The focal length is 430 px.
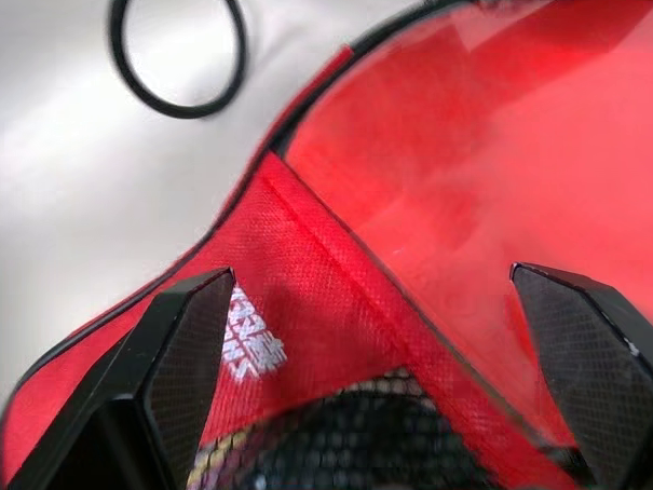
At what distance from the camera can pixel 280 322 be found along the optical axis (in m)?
0.117

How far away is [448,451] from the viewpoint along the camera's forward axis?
0.097 m

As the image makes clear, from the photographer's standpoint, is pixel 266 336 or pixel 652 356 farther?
pixel 266 336

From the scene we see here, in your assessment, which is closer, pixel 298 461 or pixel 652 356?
pixel 652 356

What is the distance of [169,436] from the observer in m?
0.066

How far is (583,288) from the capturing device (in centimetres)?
7.8

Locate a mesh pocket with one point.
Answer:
(365, 449)

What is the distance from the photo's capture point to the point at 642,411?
0.062 metres

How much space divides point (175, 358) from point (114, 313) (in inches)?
3.50

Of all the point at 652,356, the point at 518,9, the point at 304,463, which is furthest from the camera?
the point at 518,9

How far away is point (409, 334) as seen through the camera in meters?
0.109

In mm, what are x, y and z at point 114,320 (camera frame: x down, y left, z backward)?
(25, 71, -142)

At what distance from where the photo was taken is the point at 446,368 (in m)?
0.104

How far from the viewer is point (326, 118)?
15.1cm

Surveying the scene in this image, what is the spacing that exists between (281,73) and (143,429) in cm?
15.3

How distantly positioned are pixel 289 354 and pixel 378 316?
25 millimetres

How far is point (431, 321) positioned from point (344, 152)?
0.063m

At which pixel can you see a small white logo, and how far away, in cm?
[247, 341], 11.6 cm

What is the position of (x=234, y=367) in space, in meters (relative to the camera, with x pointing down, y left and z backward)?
(0.033, 0.025, -0.114)
